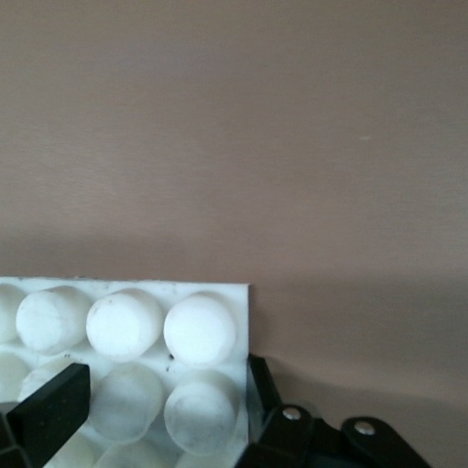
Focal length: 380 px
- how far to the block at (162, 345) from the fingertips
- 0.8 in
